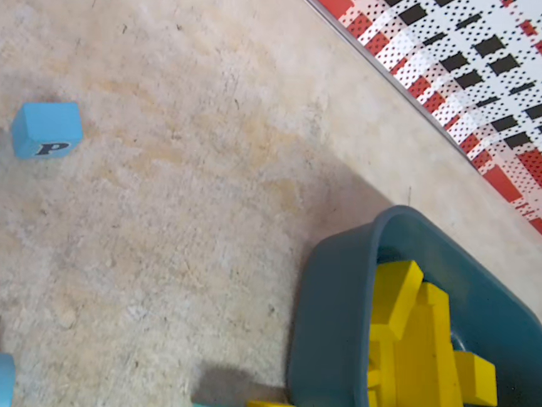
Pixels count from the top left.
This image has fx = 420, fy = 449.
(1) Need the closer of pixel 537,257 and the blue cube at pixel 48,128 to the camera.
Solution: blue cube at pixel 48,128
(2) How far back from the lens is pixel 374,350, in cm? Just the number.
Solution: 33.2
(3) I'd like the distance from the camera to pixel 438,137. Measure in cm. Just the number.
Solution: 55.7
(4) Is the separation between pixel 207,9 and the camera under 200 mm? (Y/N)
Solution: N
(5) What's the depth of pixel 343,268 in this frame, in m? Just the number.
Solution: 0.296
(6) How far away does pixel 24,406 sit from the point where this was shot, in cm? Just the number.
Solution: 17.4
